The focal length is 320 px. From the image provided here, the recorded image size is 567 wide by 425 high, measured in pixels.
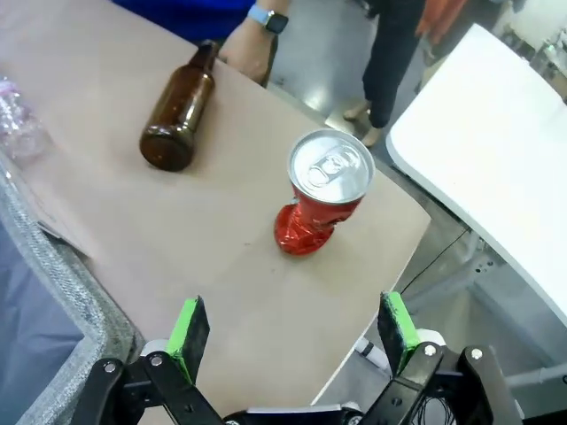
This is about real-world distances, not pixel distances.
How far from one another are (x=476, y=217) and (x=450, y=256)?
1186mm

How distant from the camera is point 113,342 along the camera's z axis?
16.0 cm

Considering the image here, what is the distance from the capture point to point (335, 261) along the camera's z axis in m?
0.292

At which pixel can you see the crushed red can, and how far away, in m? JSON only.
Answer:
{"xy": [321, 199], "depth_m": 0.179}

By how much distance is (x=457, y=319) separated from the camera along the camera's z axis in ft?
4.136

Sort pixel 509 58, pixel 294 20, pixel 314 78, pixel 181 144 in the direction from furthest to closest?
pixel 294 20 → pixel 314 78 → pixel 509 58 → pixel 181 144

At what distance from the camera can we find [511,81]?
0.736 m

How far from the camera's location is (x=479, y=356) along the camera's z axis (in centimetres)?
8.6

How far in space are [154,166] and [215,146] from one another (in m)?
0.068

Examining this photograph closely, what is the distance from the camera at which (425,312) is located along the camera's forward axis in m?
1.247

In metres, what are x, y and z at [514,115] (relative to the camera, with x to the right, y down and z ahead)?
(0.555, -0.250, 0.604)

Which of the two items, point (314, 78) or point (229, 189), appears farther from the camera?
point (314, 78)

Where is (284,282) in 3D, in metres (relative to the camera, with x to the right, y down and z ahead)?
(0.001, 0.055, 0.270)

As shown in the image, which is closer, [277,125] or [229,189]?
[229,189]

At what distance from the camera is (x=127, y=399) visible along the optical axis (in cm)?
8.4

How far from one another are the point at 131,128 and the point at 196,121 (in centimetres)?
8.7

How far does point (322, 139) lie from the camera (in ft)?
0.646

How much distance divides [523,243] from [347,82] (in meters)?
1.947
